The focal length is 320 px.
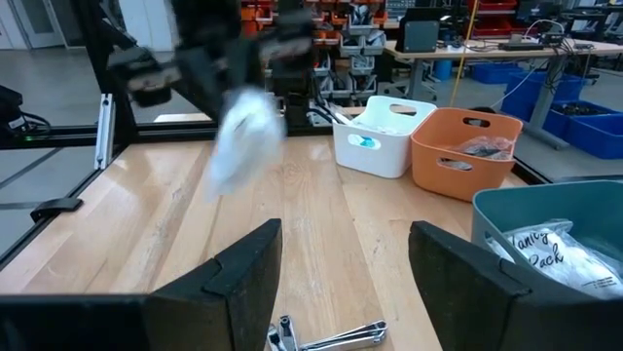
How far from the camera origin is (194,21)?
0.270m

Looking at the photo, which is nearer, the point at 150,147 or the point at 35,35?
the point at 150,147

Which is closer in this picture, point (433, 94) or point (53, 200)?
point (53, 200)

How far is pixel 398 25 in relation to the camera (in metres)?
2.072

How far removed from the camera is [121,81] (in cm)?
27.9

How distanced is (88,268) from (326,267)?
27.2cm

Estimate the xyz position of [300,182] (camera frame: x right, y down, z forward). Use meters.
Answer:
(-0.021, 0.009, 0.519)

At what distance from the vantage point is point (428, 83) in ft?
11.842

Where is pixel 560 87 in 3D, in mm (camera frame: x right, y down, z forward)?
(2120, -771, 2670)

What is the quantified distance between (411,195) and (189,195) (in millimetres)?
342

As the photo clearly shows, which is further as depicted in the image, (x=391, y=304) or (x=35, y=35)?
(x=35, y=35)

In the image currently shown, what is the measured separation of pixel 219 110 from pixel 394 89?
337.0cm

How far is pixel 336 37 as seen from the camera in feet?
6.643

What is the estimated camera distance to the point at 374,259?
0.366 meters

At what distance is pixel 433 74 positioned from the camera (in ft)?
12.138

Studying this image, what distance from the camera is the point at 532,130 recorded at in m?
2.651

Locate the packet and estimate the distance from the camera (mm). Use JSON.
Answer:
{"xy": [243, 136], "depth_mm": 212}

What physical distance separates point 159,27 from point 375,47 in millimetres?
3451
